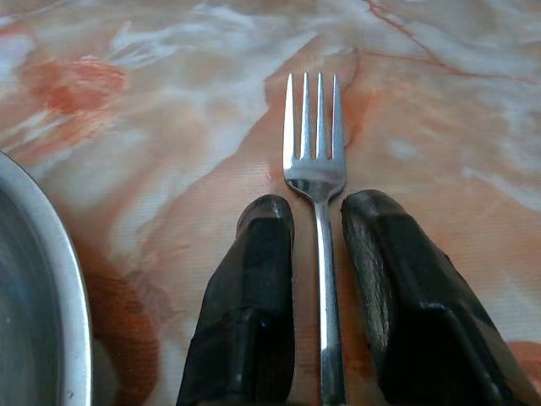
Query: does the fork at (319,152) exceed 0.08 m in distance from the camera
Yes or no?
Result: Yes.
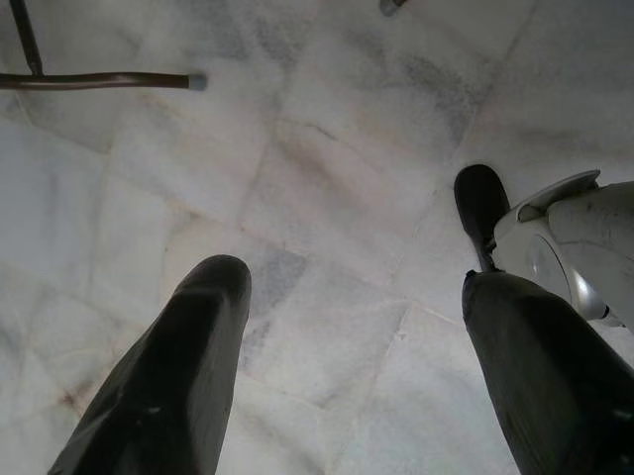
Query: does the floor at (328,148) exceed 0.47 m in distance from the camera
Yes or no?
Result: Yes.
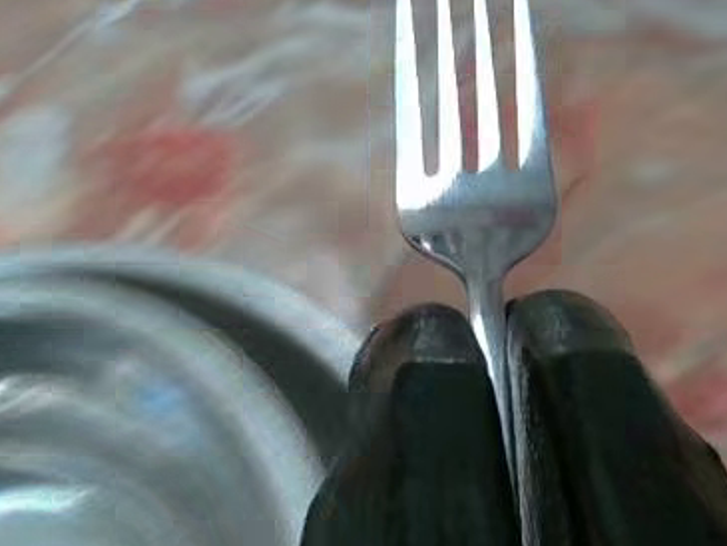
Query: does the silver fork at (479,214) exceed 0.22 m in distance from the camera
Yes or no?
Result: No.
